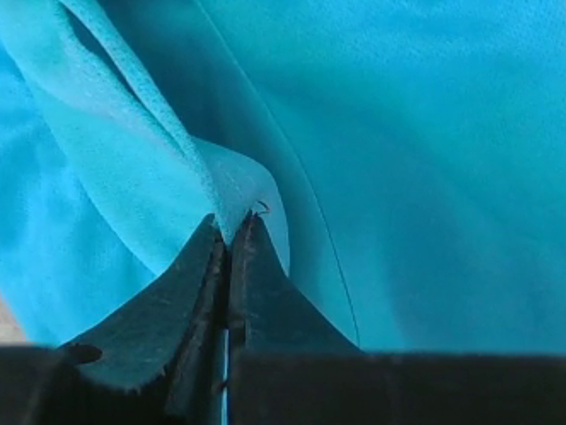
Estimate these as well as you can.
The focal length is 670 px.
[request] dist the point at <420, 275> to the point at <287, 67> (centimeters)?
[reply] 8.2
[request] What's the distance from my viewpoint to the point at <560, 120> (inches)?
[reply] 7.9
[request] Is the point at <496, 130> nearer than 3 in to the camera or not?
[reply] no
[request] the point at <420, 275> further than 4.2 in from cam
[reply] yes
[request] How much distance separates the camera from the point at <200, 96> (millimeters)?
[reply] 212
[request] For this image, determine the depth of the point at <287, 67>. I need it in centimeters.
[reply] 20.5
